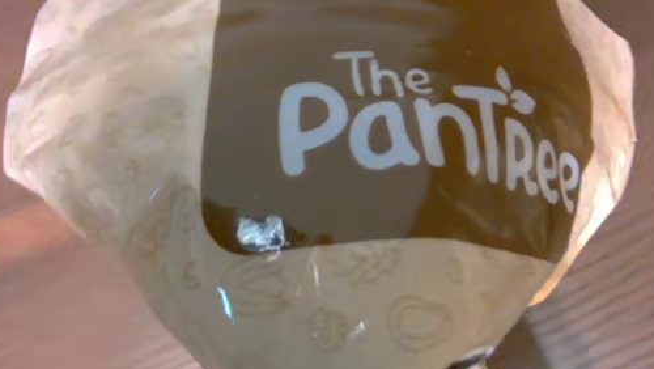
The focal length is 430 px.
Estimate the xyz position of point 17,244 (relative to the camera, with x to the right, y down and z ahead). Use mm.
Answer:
(-107, 21, 153)

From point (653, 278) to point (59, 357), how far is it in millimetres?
208

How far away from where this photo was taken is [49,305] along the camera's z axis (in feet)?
0.509

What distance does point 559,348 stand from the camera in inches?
5.41

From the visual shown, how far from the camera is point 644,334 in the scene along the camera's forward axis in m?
0.134

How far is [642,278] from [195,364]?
0.509ft

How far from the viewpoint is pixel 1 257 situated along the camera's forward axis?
0.506ft

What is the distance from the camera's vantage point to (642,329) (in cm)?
13.3

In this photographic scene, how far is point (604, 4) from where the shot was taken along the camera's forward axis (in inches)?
4.75

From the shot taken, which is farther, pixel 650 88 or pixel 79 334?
pixel 79 334

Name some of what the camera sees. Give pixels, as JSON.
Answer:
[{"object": "PanTree bag", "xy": [332, 156]}]

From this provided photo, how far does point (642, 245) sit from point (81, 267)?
0.189m

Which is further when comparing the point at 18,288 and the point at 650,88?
the point at 18,288

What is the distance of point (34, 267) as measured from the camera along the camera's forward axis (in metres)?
0.154

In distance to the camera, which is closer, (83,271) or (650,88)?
(650,88)

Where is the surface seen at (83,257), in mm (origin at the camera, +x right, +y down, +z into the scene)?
(-84, 25, 151)

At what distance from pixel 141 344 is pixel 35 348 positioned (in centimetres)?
4.0

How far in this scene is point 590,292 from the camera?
13.4 centimetres
